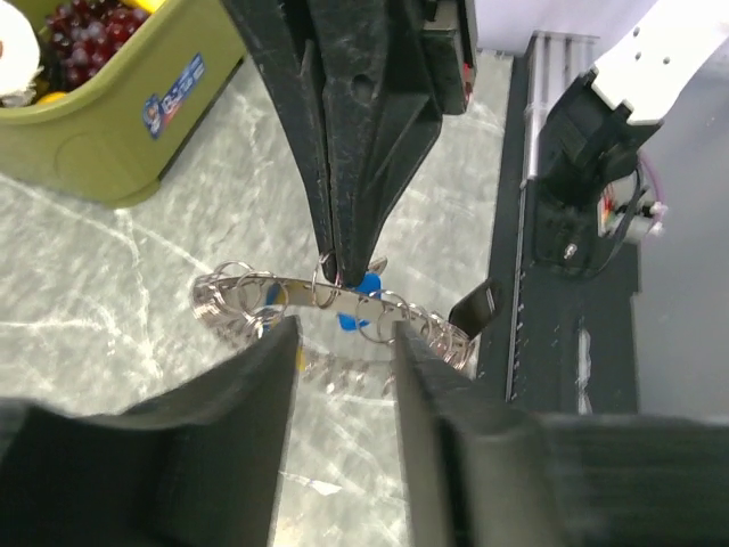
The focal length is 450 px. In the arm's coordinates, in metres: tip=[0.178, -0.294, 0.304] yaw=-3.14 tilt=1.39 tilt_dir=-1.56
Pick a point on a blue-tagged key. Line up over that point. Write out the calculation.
Blue-tagged key: at (370, 284)
Spot straight below the gripper: (367, 451)
Error right in the picture ≈ 0.008 m
Error up in the picture ≈ 0.032 m
Picture right, in the arm's axes = (cos(yaw), sin(yaw)) = (cos(-3.14), sin(-3.14)) = (-1.000, -0.002)
Picture up, in the arm's axes = (-sin(yaw), cos(yaw)) = (0.002, -1.000)
Move = error right × picture right + error up × picture up = 0.008 × (-1.000, -0.002) + 0.032 × (0.002, -1.000) = (-0.008, -0.032) m
New position = tip + move = (0.178, -0.294) + (-0.008, -0.032) = (0.170, -0.326) m
Length of the move = √((-0.008)² + (-0.032)²) = 0.033 m
Lined up to begin with (within 0.02 m)? 0.033 ≥ 0.02, so no
